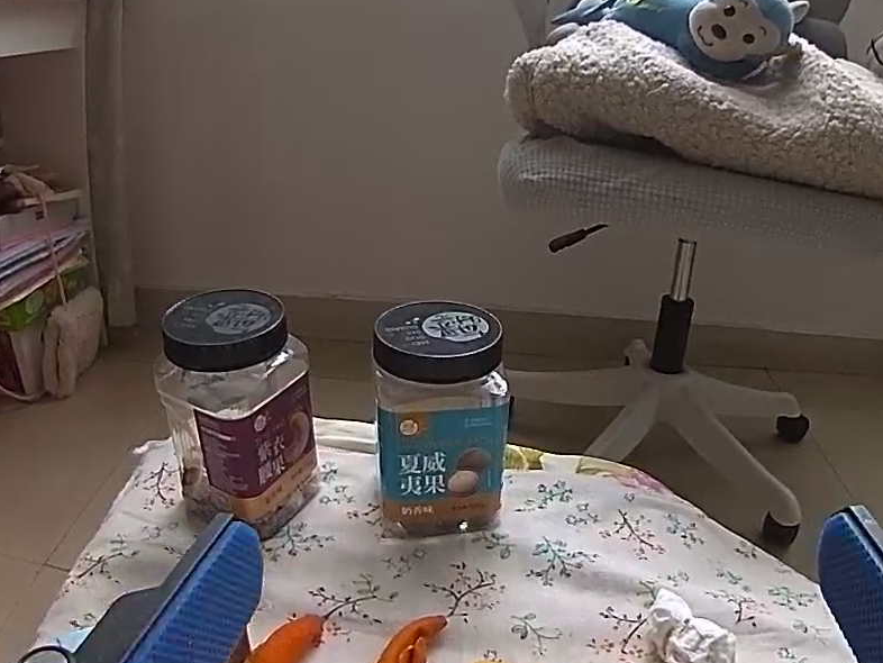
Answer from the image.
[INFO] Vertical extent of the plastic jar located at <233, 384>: 16.1 cm.
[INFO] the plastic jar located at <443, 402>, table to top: 15.4 cm.
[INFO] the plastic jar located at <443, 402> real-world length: 17.5 cm.
